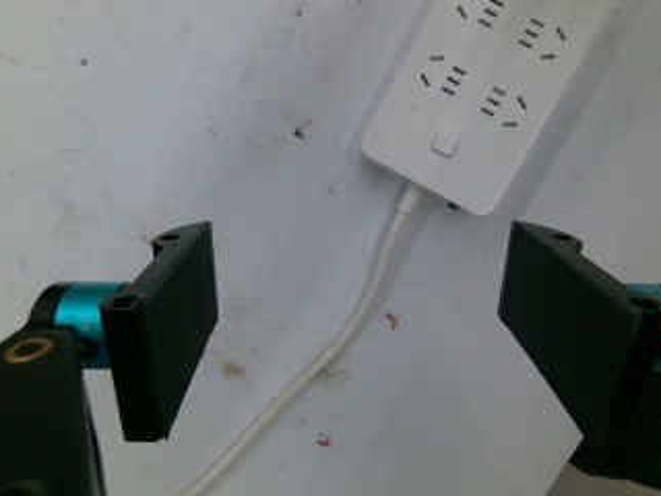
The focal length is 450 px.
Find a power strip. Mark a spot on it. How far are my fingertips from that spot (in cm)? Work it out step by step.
Where the fingertips would meet: pixel (360, 256), depth ≈ 11.2 cm
Power strip: pixel (498, 50), depth ≈ 24.8 cm
Forward = object depth − fingertip depth = 24.8 − 11.2 = 13.6 cm
Right of the fingertips ≈ 8.9 cm
Down from the fingertips ≈ -11.2 cm
Distance = √(forward² + right² + down²) = √(13.6² + 8.9² + (-11.2)²) = 19.7 cm
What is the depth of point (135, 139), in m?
0.300
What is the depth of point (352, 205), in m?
0.290
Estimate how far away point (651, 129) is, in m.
0.270
